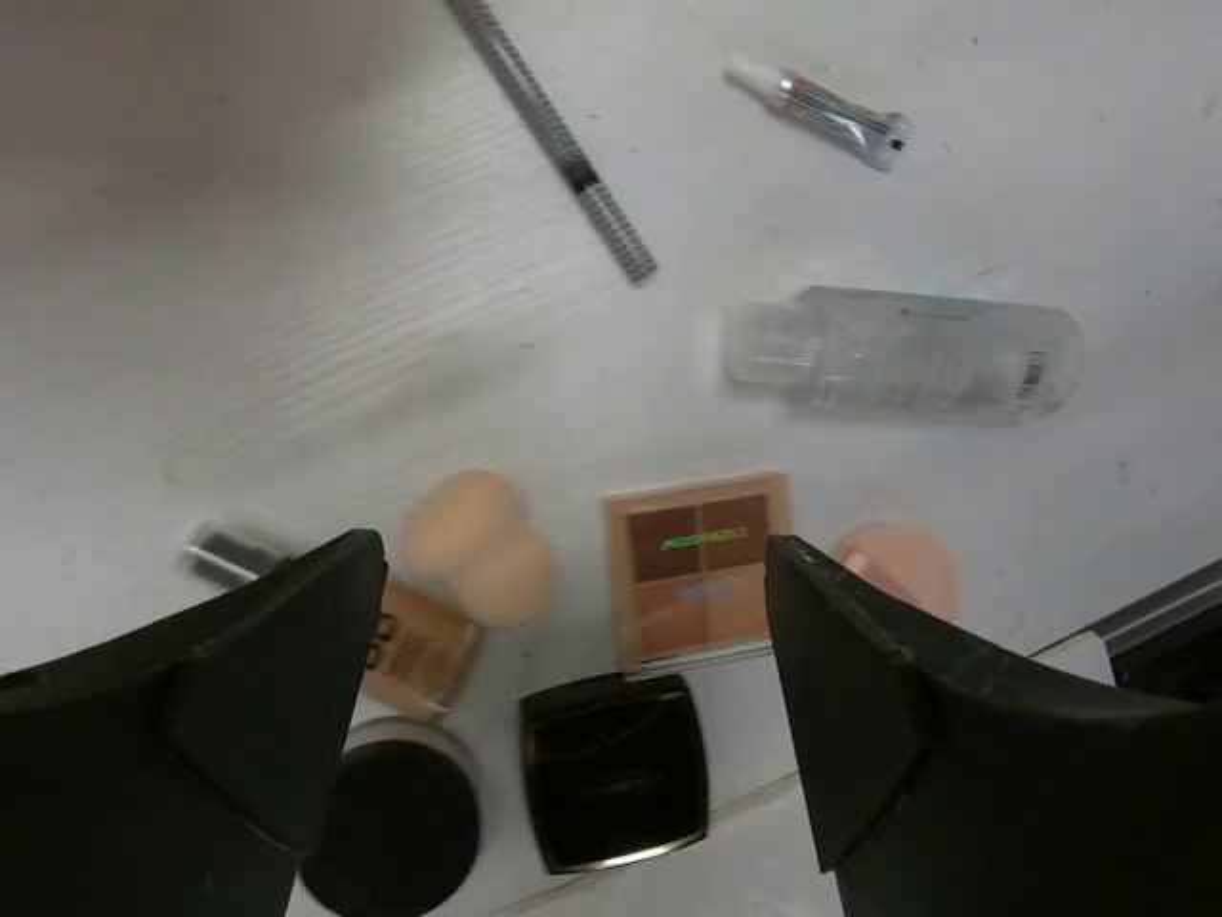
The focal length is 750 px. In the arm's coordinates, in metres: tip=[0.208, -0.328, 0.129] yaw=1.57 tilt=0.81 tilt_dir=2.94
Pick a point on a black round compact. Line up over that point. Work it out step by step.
Black round compact: pixel (401, 835)
Where the gripper would land: (516, 484)
Offset right in the picture ≈ -0.040 m
Offset up in the picture ≈ -0.114 m
Picture right, in the arm's axes = (cos(yaw), sin(yaw)) = (cos(1.57), sin(1.57)) = (0.001, 1.000)
Picture up, in the arm's axes = (-sin(yaw), cos(yaw)) = (-1.000, 0.001)
Move = offset right * picture right + offset up * picture up = -0.040 * (0.001, 1.000) + (-0.114) * (-1.000, 0.001) = (0.114, -0.040) m
New position = tip + move = (0.208, -0.328) + (0.114, -0.040) = (0.322, -0.368) m
Length of the move = sqrt(0.114^2 + (-0.040)^2) = 0.121 m
Lined up before moving (within 0.02 m)? 0.121 >= 0.02, so no
